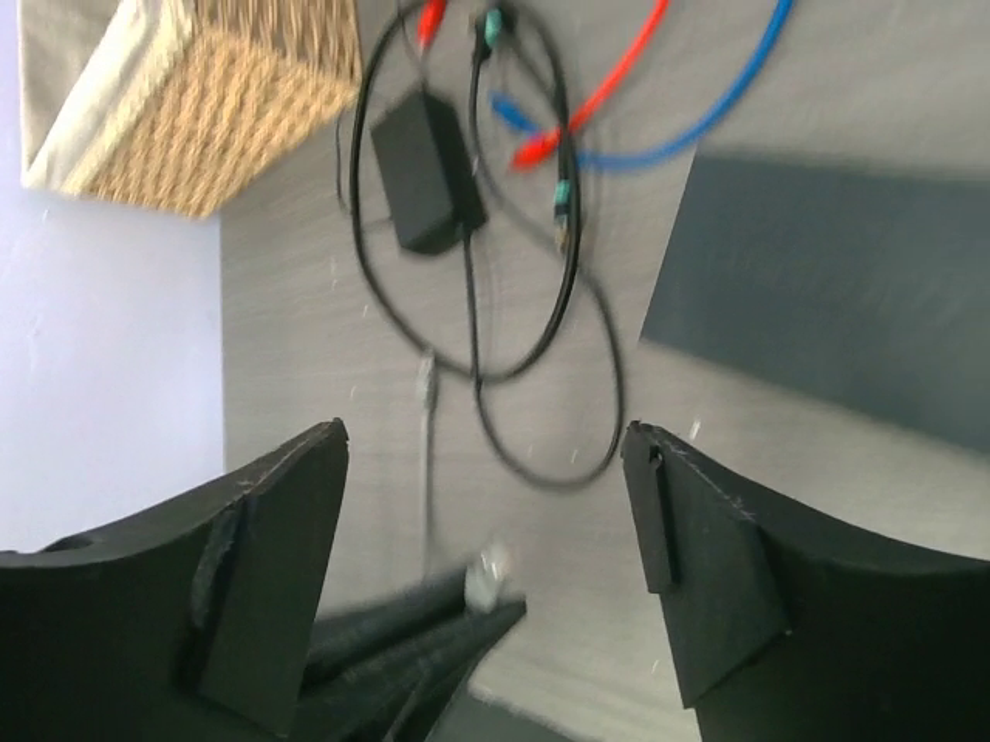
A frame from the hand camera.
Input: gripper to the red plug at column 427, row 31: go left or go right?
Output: left
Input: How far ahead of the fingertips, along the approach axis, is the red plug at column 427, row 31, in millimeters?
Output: about 400 mm
